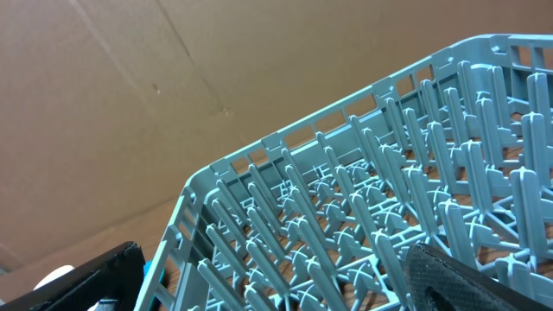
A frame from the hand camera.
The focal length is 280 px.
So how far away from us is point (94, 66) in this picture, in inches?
22.1
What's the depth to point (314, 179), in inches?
18.1
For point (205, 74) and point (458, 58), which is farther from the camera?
point (205, 74)
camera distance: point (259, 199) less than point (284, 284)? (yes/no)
no
